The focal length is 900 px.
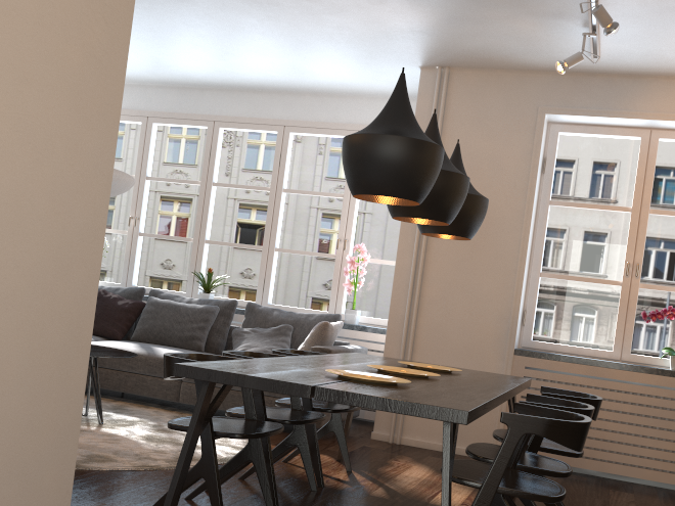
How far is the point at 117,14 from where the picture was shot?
1661 millimetres

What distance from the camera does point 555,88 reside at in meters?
6.53

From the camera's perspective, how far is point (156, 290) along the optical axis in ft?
25.4

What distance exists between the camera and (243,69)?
24.8 feet

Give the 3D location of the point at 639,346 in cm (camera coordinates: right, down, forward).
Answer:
(1783, 553, 5386)

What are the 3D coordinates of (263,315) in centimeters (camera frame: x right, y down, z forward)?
(-61, 51, 734)

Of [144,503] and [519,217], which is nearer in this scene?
[144,503]

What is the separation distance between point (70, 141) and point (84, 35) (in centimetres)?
19

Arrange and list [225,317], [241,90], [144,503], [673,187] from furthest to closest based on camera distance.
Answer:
[673,187] → [241,90] → [225,317] → [144,503]

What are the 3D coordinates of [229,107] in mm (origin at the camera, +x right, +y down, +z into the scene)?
(-986, -1318, 8299)

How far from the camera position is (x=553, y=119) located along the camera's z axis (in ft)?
21.8

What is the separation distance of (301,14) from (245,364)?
9.95 ft

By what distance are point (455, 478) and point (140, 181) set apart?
592 centimetres

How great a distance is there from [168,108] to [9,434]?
7.27 metres

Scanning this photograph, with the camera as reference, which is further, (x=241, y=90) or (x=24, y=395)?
(x=241, y=90)

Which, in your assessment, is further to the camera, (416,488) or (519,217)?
(519,217)

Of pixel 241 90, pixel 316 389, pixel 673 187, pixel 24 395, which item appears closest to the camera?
pixel 24 395

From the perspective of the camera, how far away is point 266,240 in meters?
8.07

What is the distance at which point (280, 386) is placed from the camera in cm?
316

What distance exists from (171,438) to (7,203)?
429 cm

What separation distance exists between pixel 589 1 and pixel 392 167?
2140 mm

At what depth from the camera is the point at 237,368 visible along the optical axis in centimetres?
341

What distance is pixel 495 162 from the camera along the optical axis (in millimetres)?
6602
